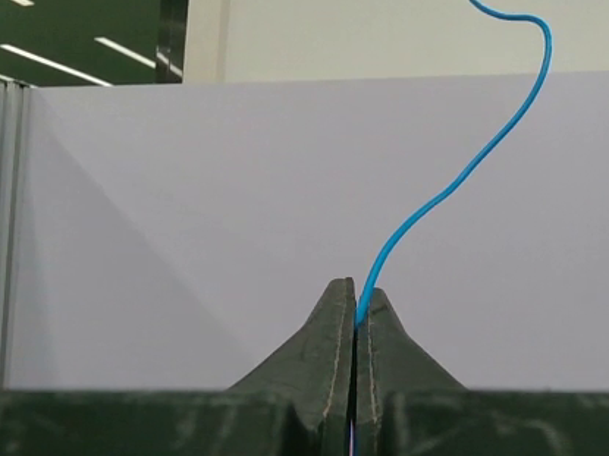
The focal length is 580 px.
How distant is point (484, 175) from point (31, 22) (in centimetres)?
355.2

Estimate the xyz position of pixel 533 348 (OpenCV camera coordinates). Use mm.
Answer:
(251, 132, 606)

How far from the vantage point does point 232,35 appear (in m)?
0.89

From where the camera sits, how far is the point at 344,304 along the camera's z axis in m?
0.13

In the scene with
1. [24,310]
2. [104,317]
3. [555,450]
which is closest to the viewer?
[555,450]

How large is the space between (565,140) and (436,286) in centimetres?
21.9

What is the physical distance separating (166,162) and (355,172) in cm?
27.8

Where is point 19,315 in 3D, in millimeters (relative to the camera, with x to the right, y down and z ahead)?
(-421, 131, 900)

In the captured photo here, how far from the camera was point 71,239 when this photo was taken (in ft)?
2.87

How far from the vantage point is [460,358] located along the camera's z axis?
639 mm

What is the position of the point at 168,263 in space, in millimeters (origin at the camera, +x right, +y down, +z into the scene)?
(-185, 48, 811)

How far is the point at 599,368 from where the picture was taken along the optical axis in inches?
22.65

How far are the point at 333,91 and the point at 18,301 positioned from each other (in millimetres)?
569

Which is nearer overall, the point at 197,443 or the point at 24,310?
the point at 197,443

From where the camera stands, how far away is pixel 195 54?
2.906 ft

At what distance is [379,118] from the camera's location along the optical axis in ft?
2.32

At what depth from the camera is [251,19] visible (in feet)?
2.88

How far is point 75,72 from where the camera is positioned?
3864 millimetres

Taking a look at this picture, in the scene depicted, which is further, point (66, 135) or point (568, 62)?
point (66, 135)

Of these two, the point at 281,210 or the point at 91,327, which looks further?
the point at 91,327

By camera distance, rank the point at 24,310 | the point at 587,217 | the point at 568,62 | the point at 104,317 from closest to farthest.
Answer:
the point at 587,217 < the point at 568,62 < the point at 104,317 < the point at 24,310

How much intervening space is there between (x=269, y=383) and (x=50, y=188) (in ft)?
2.94

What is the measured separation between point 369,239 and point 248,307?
0.606 ft
